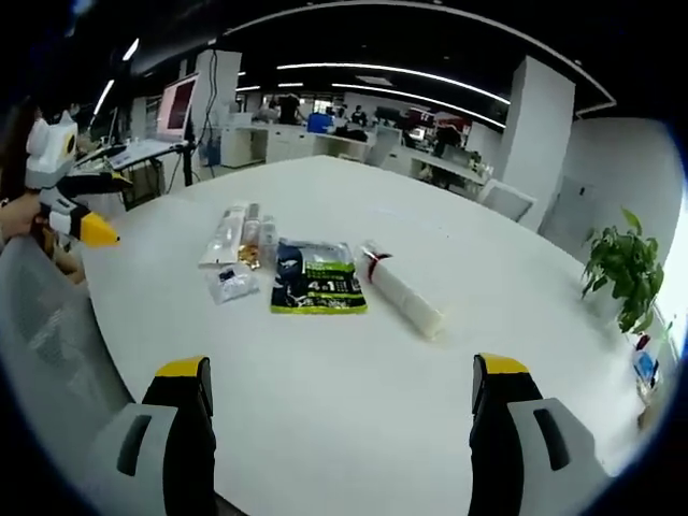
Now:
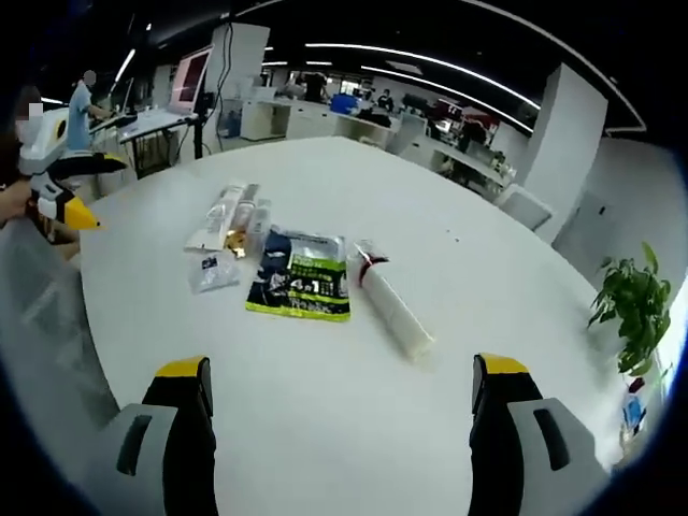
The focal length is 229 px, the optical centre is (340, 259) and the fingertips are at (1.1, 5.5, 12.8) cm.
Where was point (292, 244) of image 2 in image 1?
[302, 252]
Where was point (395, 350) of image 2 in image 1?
[411, 332]
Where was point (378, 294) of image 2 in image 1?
[388, 285]
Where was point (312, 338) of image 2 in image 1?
[335, 331]
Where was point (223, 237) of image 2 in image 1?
[235, 251]
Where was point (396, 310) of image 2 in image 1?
[408, 297]
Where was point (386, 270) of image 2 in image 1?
[392, 264]
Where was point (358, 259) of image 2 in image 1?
[364, 259]
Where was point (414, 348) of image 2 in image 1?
[430, 328]
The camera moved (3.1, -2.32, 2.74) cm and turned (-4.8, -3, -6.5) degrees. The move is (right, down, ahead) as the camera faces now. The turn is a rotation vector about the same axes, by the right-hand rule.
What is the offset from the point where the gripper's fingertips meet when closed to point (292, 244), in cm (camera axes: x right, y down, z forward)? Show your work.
In image 1: (302, 252)
Lens distortion: small
Without the rotation = (302, 252) rotated by (4.8, 3, 6.5) degrees = (316, 229)
Disparity in x = 316 - 292 = 24 px
Pixels from centre = 316 - 340 = -24 px
Depth = (focal length * move right - pixels from centre * move ahead) / disparity = (229 * 3.1 - (-24) * 2.74) / 24 = (709.9 - (-65.76)) / 24 = 775.66 / 24 = 32.3 cm
Right of the camera = (x - centre x) * depth / focal length = (292 - 340) * 32.3 / 229 = -6.8 cm
Down from the camera = (y - centre y) * depth / focal length = (244 - 259) * 32.3 / 229 = -2.1 cm
From the fingertips = (right, down, depth) - fingertips = (-6.8, -2.1, 32.3) - (1.1, 5.5, 12.8) = (-7.9, -7.6, 19.5) cm
Would closing now pinch that exact spot? no
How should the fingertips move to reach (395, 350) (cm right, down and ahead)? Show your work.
In image 1: (411, 332)
Lens distortion: small
Without the rotation = (411, 332) rotated by (4.8, 3, 6.5) degrees = (415, 321)
Disparity in y = 321 - 350 = -29 px
Pixels from centre = 321 - 259 = 62 px
Depth = (focal length * move down - pixels from centre * move ahead) / disparity = (229 * (-2.32) - 62 * 2.74) / (-29) = (-531.28 - 169.88) / (-29) = -701.16 / (-29) = 24.2 cm
Right of the camera ≈ 6.3 cm
Down from the camera ≈ 10.5 cm
From the fingertips = (right, down, depth) - fingertips = (6.3, 10.5, 24.2) - (1.1, 5.5, 12.8) = (5.2, 5.0, 11.4) cm
Would closing now pinch that exact spot? no
